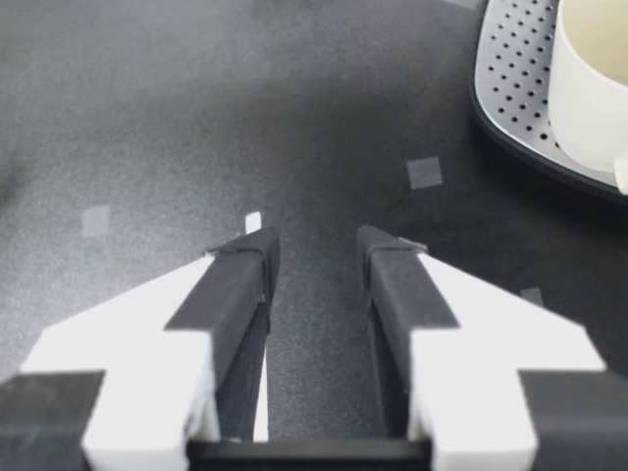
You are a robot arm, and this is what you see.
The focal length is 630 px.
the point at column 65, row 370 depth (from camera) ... 0.063m
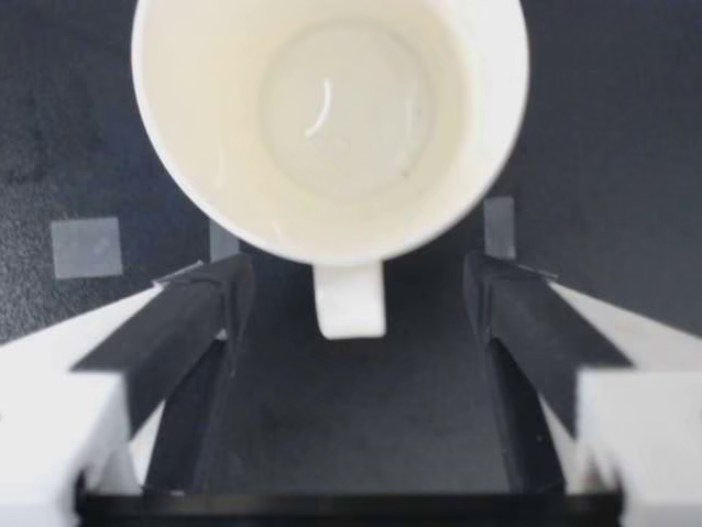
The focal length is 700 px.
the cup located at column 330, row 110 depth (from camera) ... 0.223m
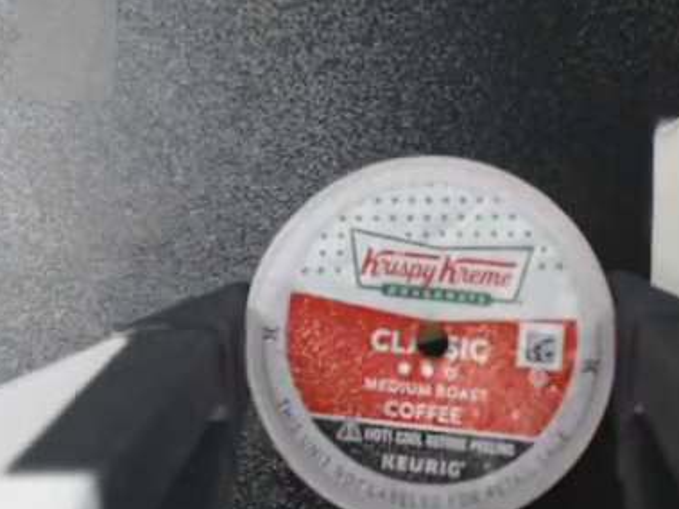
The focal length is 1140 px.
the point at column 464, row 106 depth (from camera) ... 0.191m
